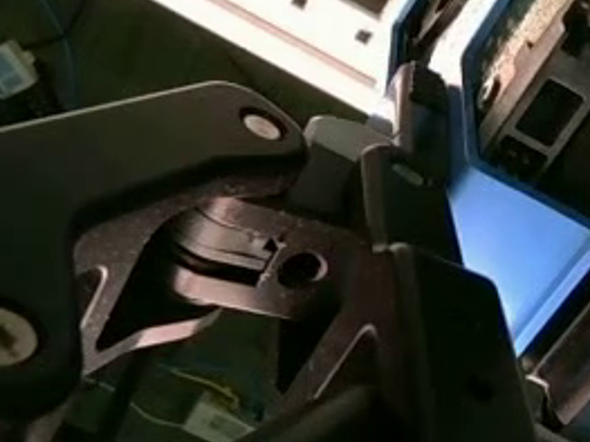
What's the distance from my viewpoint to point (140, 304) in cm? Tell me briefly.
I'd say 10.9 cm.

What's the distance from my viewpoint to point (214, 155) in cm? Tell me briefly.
I'd say 10.2 cm.

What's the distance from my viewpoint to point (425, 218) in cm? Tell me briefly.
I'd say 11.0 cm.

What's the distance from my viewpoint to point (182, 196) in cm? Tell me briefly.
I'd say 9.8 cm.

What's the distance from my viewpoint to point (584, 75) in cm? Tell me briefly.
I'd say 12.1 cm.

